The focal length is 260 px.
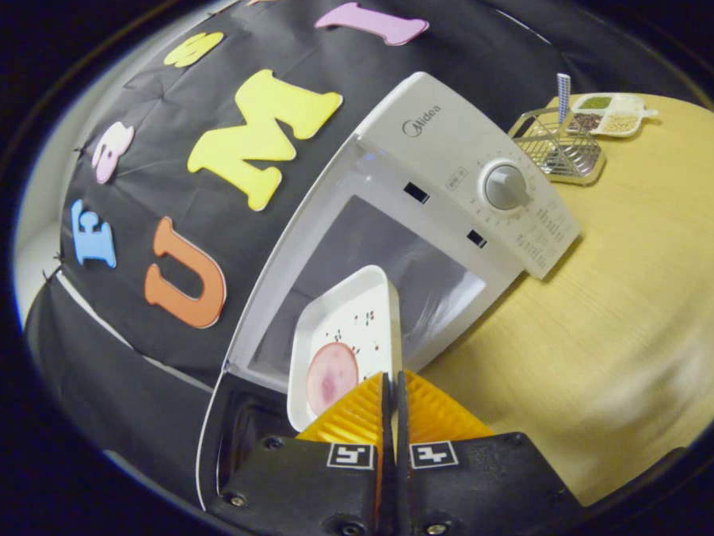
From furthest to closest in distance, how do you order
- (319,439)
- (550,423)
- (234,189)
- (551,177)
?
(234,189) > (551,177) > (550,423) > (319,439)

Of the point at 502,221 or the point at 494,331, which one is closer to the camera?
the point at 502,221

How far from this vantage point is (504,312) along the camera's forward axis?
0.857ft

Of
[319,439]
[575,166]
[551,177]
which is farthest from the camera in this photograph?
[551,177]

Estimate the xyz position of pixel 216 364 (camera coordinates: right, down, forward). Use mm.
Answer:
(-460, 340, 664)

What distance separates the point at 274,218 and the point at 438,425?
55.2cm

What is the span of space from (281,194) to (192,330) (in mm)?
518

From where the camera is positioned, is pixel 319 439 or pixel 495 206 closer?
pixel 319 439

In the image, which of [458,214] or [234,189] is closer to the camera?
[458,214]

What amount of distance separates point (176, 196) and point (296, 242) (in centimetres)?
54.8

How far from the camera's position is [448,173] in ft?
0.51

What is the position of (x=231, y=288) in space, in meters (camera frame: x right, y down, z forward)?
(-0.319, 0.055, 0.583)

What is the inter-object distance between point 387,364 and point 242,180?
0.56 m

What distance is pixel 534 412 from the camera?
0.15 m

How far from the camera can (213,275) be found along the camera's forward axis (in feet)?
1.86

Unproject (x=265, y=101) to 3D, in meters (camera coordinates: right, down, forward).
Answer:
(-0.227, -0.439, 0.439)

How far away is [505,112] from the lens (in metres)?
0.43

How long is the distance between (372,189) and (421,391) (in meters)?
0.16

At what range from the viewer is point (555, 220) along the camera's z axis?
0.18m

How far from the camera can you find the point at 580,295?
0.578ft

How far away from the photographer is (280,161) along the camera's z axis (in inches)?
19.96

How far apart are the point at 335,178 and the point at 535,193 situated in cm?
16.3

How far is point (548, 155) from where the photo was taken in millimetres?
264
